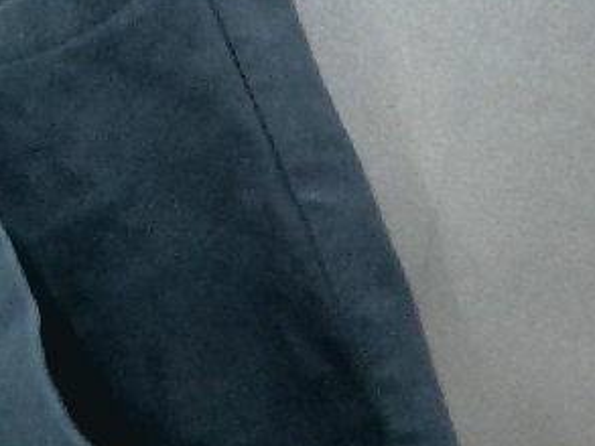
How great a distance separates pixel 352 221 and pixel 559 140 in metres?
0.042

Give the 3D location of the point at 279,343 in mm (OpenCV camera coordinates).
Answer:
(-3, 23, 180)

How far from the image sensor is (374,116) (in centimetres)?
18.8

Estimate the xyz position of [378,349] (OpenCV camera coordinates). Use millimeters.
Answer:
(15, 24, 174)

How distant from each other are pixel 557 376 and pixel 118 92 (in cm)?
10.7

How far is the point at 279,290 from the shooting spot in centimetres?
18.2

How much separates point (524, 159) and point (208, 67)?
2.65 inches

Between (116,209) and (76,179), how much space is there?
0.012 metres

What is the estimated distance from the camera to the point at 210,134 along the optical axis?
193 millimetres

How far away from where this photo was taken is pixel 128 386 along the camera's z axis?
0.188 meters

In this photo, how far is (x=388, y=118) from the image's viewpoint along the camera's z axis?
18.7cm

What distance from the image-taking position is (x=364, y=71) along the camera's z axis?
190 mm

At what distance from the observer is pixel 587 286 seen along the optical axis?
0.169 meters

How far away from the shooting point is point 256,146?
0.189 metres

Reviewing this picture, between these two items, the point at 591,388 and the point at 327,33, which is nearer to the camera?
the point at 591,388

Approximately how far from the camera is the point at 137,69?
0.657 feet

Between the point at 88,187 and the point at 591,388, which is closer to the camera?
the point at 591,388

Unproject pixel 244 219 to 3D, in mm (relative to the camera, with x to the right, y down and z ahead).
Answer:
(-10, -1, 187)

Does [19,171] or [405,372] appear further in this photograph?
[19,171]

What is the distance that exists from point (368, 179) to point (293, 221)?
0.057ft

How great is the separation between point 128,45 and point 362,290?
7.4cm
